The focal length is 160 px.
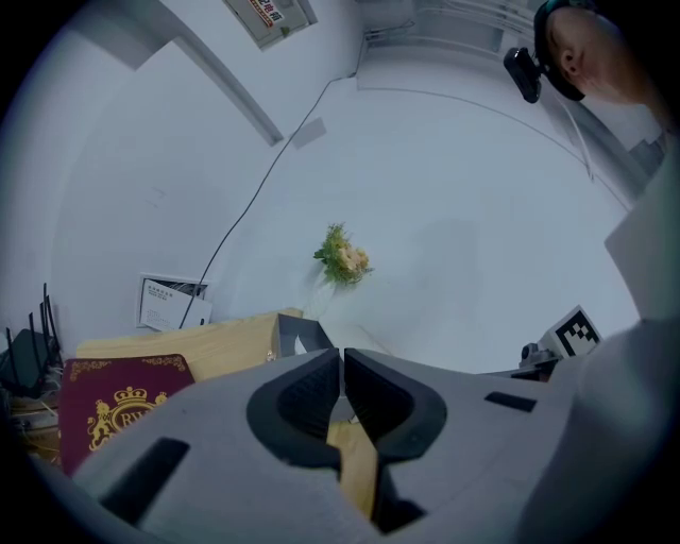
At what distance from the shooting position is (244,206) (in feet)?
2.187

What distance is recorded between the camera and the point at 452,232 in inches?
18.66

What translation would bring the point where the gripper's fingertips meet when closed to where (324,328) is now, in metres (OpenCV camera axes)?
(-0.044, 0.081, 0.251)

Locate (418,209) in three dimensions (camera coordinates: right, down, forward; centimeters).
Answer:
(27.7, -21.9, 51.8)

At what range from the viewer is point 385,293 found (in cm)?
51.6

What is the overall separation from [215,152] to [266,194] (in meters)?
0.303

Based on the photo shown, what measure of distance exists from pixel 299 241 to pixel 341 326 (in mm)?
380

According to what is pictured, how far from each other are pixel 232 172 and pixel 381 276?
0.737m

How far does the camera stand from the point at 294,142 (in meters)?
0.683

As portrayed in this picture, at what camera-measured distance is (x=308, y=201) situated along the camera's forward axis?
25.09 inches

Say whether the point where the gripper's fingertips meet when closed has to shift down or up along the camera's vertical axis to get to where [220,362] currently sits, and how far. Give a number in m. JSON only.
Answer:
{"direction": "down", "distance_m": 0.101}

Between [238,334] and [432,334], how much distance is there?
543 millimetres

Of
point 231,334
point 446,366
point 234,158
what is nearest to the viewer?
point 231,334

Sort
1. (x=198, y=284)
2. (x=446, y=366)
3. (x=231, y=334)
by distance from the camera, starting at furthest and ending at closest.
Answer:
1. (x=198, y=284)
2. (x=446, y=366)
3. (x=231, y=334)

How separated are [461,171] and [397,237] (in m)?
0.398

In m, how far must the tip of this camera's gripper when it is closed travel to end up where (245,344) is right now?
0.286

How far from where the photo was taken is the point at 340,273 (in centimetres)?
47.7

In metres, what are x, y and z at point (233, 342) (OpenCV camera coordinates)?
(-0.216, 0.145, 0.274)

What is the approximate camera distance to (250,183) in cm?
63.8

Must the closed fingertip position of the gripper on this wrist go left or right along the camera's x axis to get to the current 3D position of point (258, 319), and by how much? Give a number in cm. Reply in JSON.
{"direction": "left", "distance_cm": 23.1}

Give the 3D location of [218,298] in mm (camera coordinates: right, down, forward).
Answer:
(-593, 130, 667)

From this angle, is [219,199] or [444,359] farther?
[219,199]

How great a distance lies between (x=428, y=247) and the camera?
0.493m

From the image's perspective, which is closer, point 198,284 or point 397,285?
point 397,285

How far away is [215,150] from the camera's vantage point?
428 mm

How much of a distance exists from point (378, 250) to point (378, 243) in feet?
0.075

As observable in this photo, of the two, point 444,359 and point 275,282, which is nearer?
point 444,359
